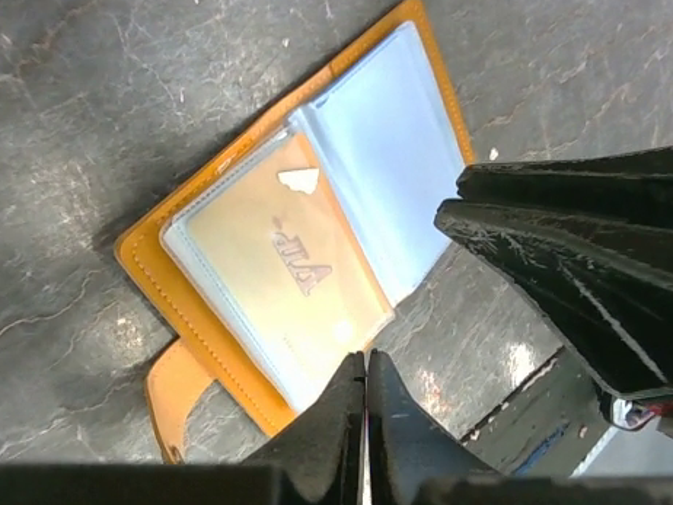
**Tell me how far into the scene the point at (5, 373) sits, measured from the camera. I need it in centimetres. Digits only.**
15.8

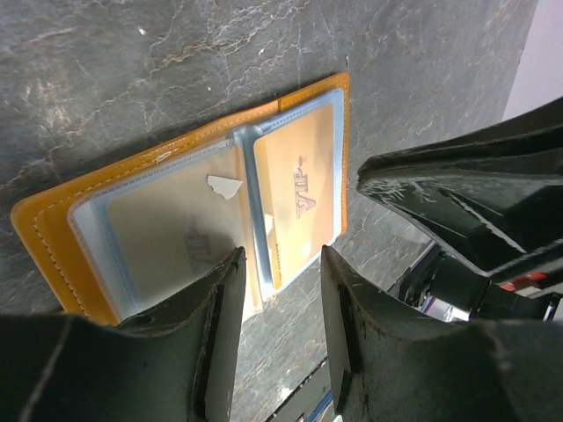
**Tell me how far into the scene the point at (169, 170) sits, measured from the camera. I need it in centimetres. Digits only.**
11.7

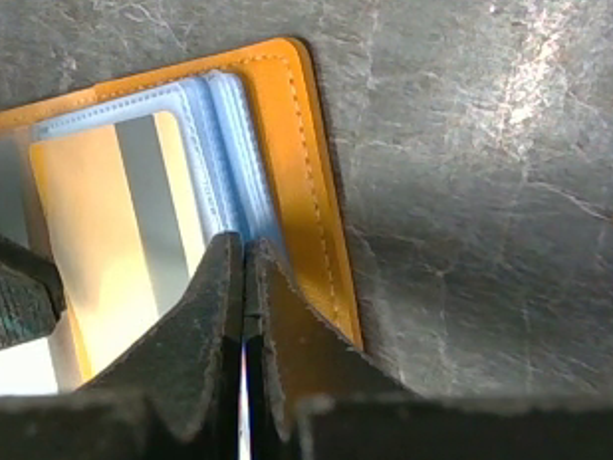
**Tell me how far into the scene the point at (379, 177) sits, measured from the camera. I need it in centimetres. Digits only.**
13.9

